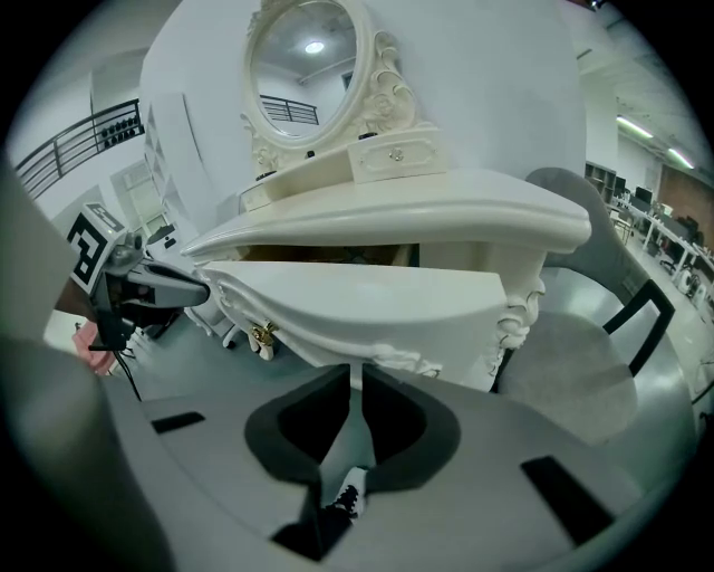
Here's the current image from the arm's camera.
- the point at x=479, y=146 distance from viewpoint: 309 mm
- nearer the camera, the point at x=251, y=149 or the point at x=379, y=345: the point at x=379, y=345
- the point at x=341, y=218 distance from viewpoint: 127 mm
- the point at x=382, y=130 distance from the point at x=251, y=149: 560 mm
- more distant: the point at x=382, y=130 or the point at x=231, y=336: the point at x=231, y=336
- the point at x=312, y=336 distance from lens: 114 mm
